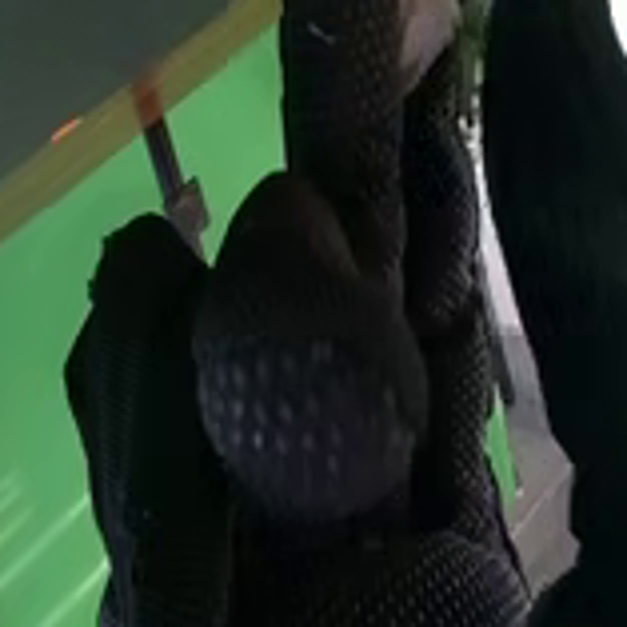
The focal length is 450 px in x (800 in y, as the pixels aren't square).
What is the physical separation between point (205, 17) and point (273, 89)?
106.4 centimetres

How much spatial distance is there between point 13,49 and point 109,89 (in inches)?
3.74

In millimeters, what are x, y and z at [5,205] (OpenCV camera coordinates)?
(-205, -40, 289)

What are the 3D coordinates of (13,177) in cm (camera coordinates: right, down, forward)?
(-17.8, -4.5, 25.7)

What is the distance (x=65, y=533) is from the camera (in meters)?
1.168

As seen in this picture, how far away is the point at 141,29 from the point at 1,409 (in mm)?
1144

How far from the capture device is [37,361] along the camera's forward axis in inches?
44.20

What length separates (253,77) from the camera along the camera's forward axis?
4.179 ft

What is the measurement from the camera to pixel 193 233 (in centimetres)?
41.5

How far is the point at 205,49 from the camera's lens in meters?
0.324

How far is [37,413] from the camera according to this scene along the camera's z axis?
1.131 meters

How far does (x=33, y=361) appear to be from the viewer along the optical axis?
3.676ft

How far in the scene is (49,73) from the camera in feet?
0.620

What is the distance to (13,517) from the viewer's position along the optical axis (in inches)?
44.37

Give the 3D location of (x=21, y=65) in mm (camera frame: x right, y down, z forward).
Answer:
(-116, -55, 171)
